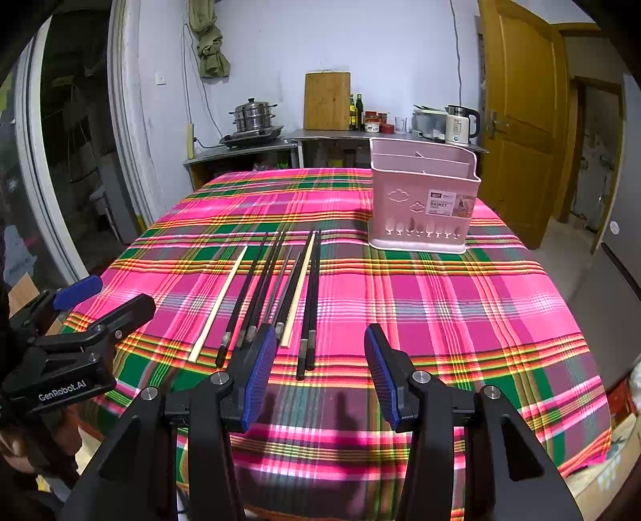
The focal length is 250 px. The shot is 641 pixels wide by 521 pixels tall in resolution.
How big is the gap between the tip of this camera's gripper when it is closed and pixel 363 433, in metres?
0.090

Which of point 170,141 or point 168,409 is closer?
point 168,409

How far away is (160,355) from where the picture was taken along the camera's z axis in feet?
0.678

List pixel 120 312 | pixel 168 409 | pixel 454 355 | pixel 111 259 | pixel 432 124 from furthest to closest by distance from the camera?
pixel 111 259, pixel 432 124, pixel 454 355, pixel 120 312, pixel 168 409

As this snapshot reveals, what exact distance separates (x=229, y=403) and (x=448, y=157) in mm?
402

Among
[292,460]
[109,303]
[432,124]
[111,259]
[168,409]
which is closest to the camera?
[168,409]

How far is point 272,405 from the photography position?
0.557 ft

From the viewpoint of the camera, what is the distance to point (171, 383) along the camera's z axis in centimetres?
18.2

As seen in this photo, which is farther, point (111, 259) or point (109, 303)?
point (111, 259)

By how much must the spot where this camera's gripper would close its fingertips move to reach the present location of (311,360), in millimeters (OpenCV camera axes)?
(-8, 41, 73)

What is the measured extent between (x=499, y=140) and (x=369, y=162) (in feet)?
3.036

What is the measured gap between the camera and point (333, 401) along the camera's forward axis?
171 millimetres

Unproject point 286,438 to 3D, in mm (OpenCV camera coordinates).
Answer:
(-24, 123, 148)

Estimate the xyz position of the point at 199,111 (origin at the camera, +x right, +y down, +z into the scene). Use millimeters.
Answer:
(-822, -1082, 1289)

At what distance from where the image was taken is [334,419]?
159mm

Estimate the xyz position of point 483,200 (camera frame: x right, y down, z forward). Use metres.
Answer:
(1.094, -0.462, 1.335)

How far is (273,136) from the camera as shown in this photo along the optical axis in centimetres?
131.4

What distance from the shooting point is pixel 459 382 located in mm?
169

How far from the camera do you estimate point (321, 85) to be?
52.52 inches

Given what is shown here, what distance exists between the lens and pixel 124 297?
281 millimetres

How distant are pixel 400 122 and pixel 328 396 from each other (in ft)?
5.698

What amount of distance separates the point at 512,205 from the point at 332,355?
1837 mm

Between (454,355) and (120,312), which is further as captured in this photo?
(454,355)

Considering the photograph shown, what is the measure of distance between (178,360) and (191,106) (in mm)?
1678

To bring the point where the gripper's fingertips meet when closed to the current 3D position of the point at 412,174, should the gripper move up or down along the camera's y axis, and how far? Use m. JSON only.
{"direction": "up", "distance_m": 0.149}

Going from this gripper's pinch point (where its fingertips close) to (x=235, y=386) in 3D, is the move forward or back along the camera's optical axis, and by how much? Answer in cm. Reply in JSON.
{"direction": "back", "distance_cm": 5.6}

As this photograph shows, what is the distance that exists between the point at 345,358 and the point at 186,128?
64.80 inches
